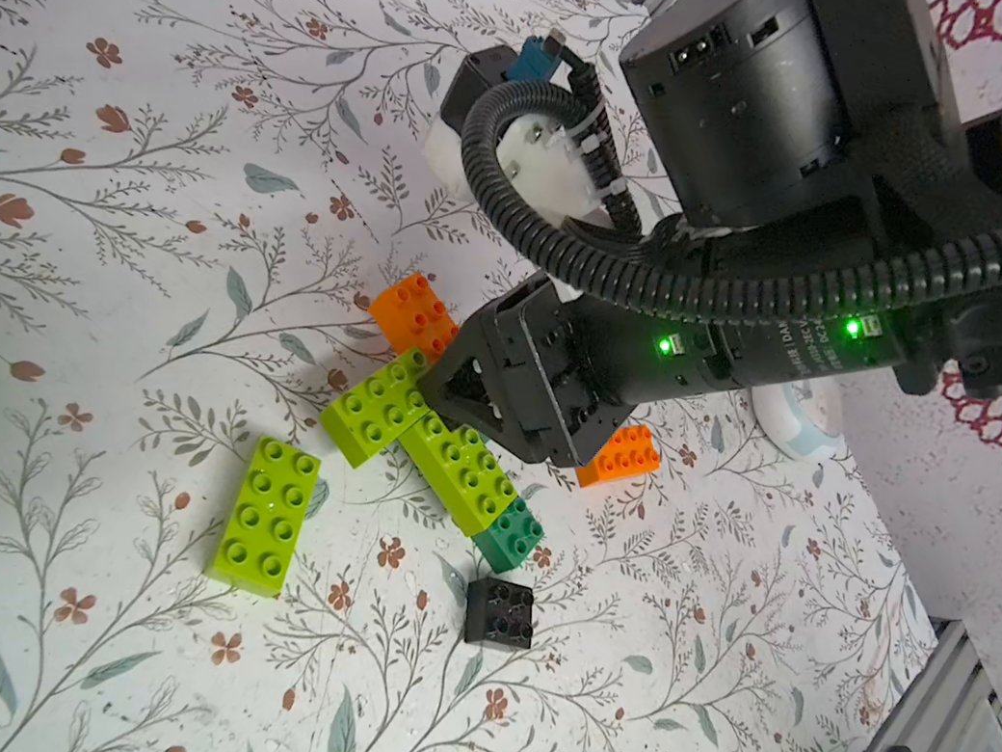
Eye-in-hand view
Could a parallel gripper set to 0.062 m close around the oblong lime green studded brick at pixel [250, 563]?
yes
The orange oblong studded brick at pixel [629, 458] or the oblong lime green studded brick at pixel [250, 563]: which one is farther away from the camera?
the orange oblong studded brick
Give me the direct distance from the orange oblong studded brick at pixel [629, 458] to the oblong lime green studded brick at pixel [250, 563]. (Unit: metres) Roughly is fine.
roughly 0.26 m
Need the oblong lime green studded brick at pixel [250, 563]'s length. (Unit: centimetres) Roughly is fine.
roughly 7 cm
